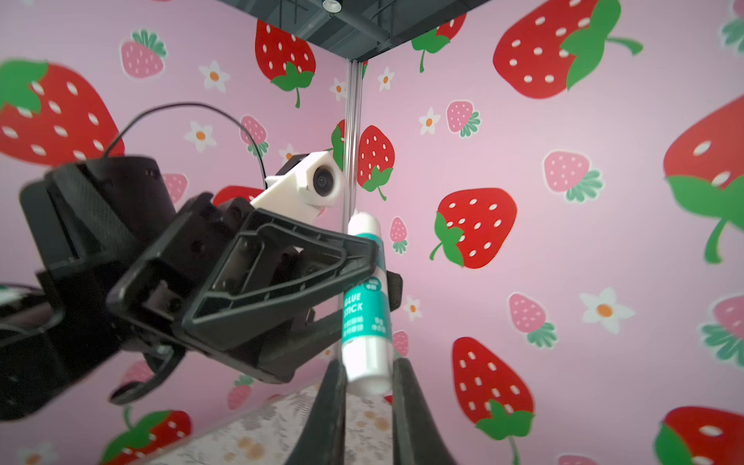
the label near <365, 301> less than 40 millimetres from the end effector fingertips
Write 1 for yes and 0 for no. 1
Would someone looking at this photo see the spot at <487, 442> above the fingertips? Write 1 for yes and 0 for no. 0
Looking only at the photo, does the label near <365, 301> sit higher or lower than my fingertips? higher
